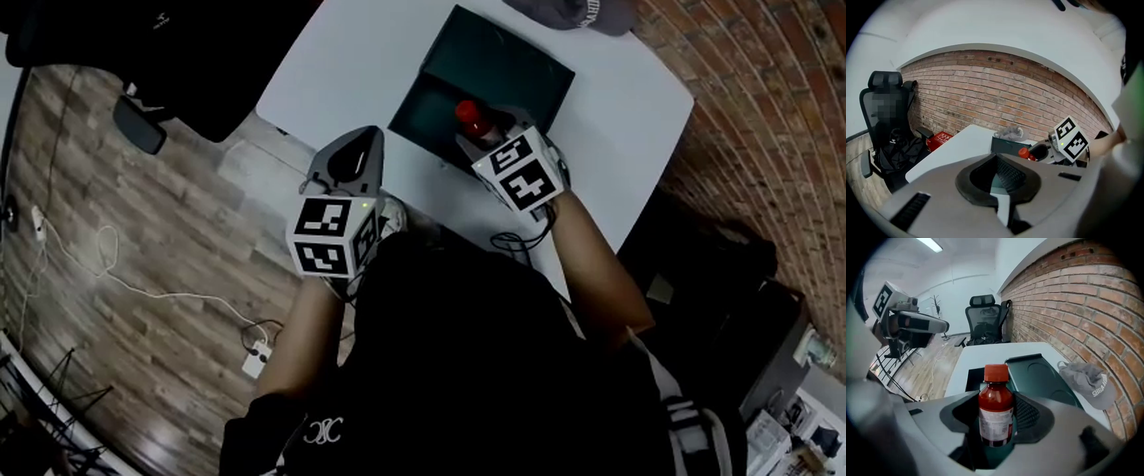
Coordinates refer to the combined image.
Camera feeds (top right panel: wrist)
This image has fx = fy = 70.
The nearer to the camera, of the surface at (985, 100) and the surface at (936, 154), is the surface at (936, 154).
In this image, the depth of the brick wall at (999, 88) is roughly 56 cm.
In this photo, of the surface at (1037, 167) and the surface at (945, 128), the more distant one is the surface at (945, 128).
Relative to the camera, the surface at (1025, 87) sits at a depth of 53 cm.
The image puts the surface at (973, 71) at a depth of 55 cm.
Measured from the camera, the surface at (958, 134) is 44 cm away.
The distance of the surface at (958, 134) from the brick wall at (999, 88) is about 48 cm.
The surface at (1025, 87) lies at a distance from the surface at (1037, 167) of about 61 cm.
